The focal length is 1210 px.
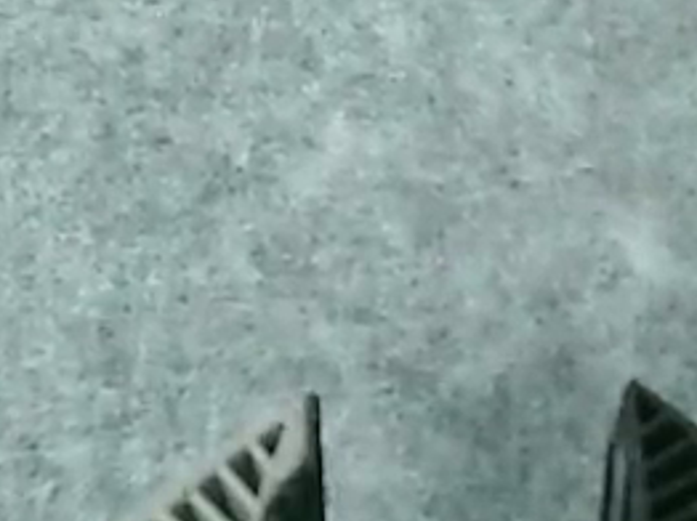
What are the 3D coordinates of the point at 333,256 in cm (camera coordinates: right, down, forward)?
(-0.2, 0.0, 13.8)

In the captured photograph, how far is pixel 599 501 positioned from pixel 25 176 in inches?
3.10

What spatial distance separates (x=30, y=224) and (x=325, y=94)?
1.54 inches

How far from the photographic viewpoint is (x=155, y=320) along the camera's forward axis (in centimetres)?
14.1

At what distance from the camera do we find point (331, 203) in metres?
0.140

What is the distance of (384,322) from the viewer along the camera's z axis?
0.443ft

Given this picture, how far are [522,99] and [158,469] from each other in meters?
0.059

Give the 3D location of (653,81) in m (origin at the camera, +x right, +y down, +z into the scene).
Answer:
(0.034, -0.020, 0.135)

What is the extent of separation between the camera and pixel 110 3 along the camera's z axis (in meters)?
0.153

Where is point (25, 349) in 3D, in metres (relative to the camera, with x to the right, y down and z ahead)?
(-0.038, 0.011, 0.145)

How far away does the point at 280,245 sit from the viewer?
14.0cm

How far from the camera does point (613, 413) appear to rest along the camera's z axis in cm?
12.8

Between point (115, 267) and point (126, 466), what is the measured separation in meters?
0.023

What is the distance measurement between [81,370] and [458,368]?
0.044 metres

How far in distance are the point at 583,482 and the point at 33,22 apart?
0.291ft

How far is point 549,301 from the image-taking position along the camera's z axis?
0.132m

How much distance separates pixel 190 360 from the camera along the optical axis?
0.457 feet

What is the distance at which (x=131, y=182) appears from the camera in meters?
0.146
